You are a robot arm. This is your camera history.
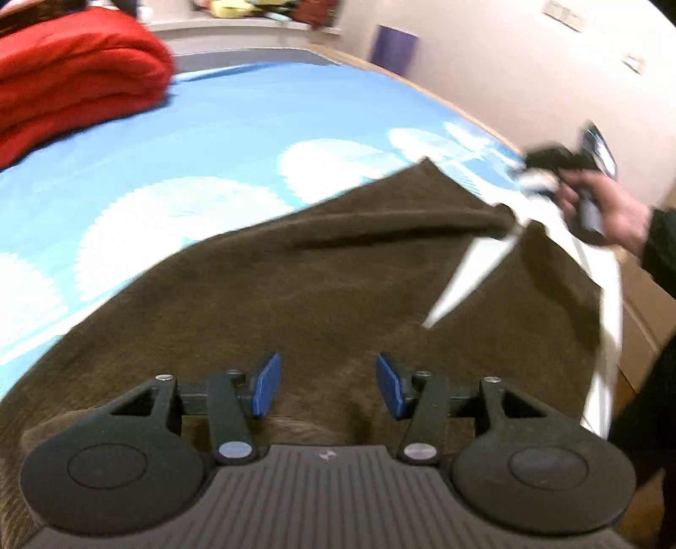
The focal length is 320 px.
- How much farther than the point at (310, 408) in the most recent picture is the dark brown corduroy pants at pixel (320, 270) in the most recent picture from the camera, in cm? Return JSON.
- {"estimate_cm": 9.9}
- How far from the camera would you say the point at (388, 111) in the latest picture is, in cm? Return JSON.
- {"estimate_cm": 77.6}
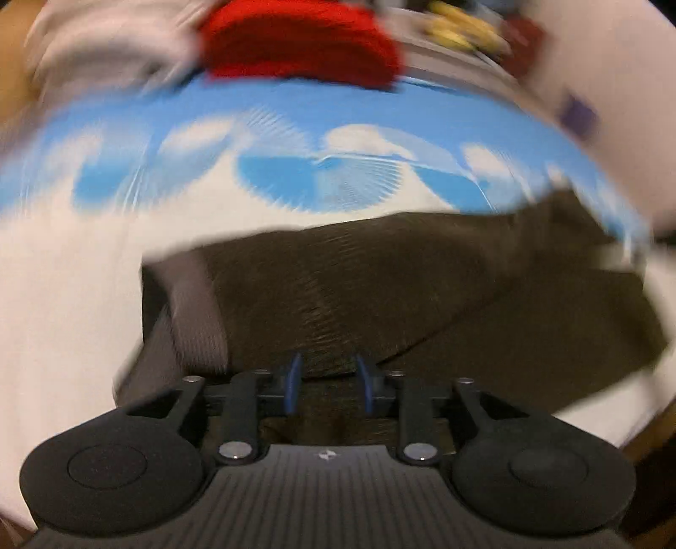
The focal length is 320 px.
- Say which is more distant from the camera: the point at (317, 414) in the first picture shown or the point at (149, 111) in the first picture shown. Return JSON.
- {"estimate": "point at (149, 111) in the first picture shown"}
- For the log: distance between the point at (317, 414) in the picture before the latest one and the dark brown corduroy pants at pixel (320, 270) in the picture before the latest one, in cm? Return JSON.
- {"estimate_cm": 14.9}
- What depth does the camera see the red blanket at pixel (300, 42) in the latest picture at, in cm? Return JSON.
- {"estimate_cm": 65.5}
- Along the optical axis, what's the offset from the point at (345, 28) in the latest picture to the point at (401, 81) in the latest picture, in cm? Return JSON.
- {"estimate_cm": 27.2}
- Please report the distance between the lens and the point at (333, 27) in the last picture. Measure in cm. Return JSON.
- {"estimate_cm": 61.9}
